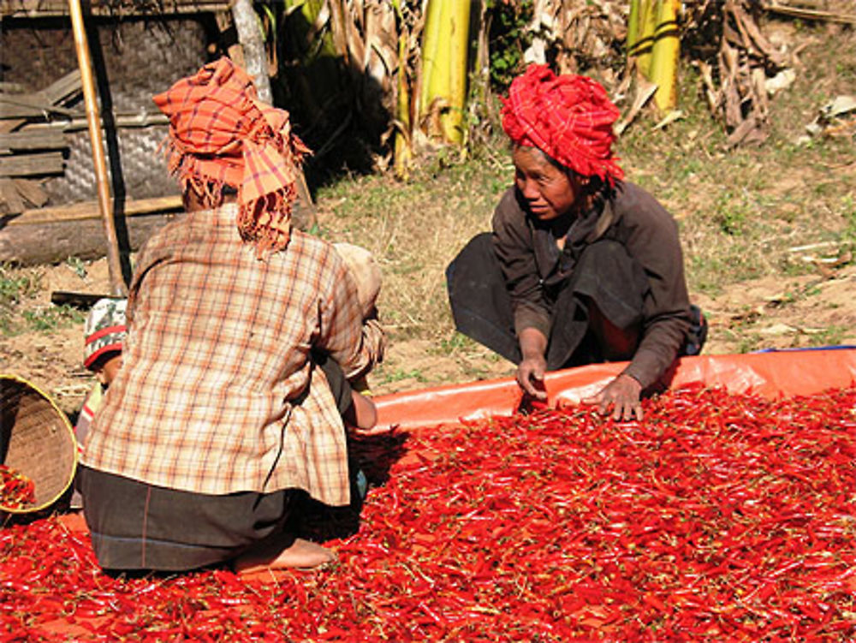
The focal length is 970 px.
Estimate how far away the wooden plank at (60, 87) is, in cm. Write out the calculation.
Opposite edges: (39, 95), (79, 69)
Real span ≈ 29.7 cm
Span in the image = √((79 - 39)² + (95 - 69)²) = 48 px
Distance from the camera = focal length × real span / span in the image = 970 × 29.7 / 48 = 600.2 cm
